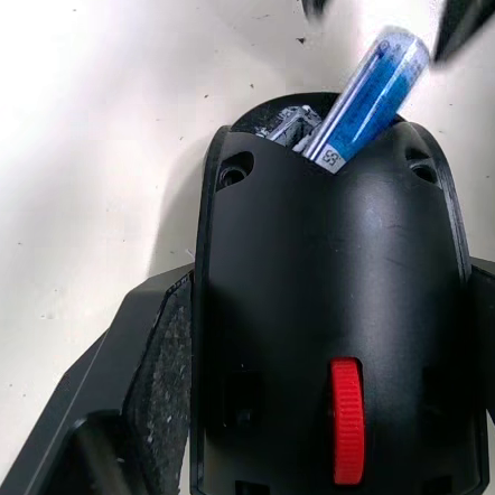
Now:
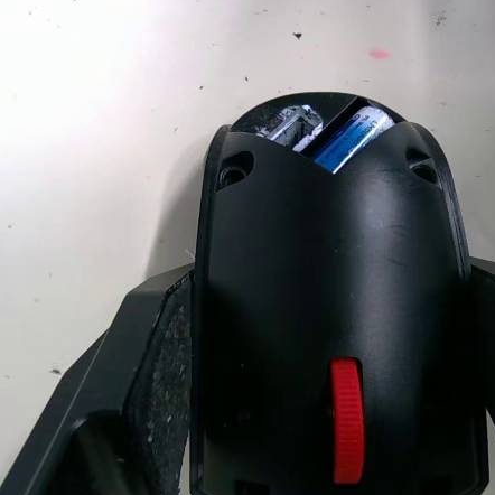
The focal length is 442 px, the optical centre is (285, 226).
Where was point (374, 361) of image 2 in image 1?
moved
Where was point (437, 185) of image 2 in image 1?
on the gripper
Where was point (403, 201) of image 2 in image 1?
on the gripper
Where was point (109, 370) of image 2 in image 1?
on the gripper
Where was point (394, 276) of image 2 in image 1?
moved
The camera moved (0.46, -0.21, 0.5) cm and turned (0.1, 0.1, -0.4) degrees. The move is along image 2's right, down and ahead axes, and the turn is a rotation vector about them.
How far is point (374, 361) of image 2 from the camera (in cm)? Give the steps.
In image 1: it moved, so can't triangulate
Estimated depth ≈ 7.8 cm
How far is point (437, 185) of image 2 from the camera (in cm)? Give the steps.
In image 1: it moves with the camera, so can't triangulate
Estimated depth ≈ 9.9 cm
